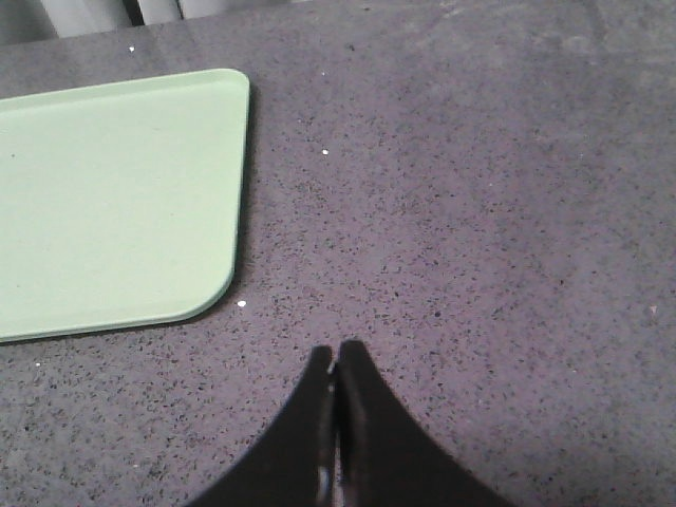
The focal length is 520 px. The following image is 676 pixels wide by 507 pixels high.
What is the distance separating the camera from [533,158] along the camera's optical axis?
35.7 cm

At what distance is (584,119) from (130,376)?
0.346 meters

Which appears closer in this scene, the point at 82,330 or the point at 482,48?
the point at 82,330

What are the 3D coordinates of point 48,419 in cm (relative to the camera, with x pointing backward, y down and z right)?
(-28.4, 9.6, -16.0)

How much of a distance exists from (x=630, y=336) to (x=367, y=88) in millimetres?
280

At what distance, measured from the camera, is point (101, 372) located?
298 millimetres

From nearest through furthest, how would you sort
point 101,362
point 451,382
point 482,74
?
point 451,382 → point 101,362 → point 482,74

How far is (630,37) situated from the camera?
430mm

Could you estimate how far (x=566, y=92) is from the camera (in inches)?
15.66

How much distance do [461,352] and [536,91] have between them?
0.236 metres

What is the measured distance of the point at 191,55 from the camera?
52.0 centimetres

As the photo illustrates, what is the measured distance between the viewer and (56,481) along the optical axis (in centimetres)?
26.1

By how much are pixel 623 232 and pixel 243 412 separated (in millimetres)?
239

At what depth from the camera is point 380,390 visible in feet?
0.300

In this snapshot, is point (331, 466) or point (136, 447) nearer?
point (331, 466)

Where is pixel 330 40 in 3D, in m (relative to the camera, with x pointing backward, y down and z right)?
(-0.501, -0.195, -0.011)

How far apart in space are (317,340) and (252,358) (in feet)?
0.122

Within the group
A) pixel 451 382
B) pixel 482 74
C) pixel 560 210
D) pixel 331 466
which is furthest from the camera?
pixel 482 74

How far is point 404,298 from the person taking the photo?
0.983ft

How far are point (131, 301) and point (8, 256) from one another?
111mm

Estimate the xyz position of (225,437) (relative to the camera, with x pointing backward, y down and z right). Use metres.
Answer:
(-0.263, 0.099, -0.059)

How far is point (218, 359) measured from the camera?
0.292m
